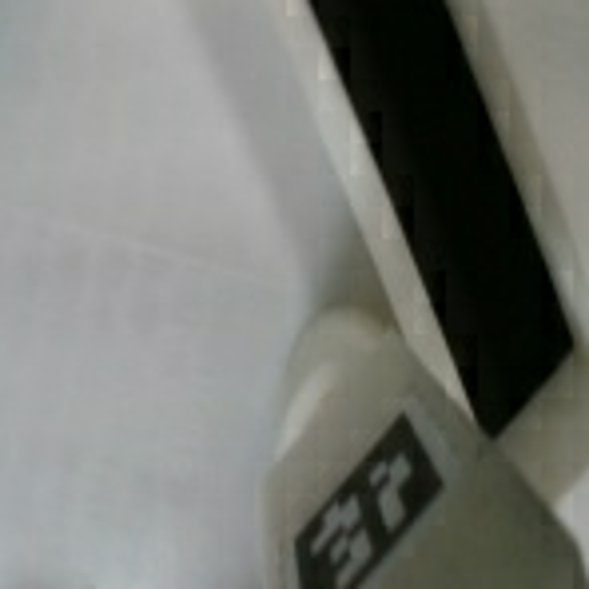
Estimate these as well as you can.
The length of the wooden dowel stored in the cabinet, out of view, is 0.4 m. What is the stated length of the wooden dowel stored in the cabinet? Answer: The stated length of the wooden dowel is 0.4 m.
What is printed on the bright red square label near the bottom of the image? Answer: The label is not red; it is black and bears a pale, blocky pattern.
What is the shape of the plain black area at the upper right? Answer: A long, straight-sided strip
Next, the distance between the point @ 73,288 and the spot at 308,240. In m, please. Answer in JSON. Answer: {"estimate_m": 0.056}
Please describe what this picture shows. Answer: The picture is a blurry close-up of a pale surface, with a light-coloured part bearing a blocky patterned marker at the bottom and a long black strip with a pale border at the upper right.
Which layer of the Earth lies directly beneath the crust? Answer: The mantle lies directly beneath the Earth's crust.
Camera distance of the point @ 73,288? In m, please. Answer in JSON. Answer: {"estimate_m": 0.152}
